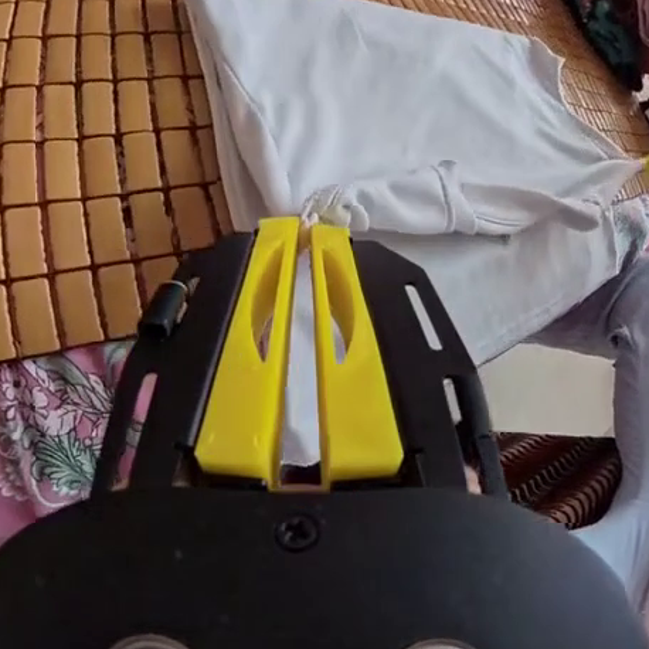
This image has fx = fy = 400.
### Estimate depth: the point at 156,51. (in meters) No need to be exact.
0.23 m

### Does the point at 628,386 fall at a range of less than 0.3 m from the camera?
no

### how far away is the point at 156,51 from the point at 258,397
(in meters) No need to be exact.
0.28 m

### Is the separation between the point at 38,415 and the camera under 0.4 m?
yes

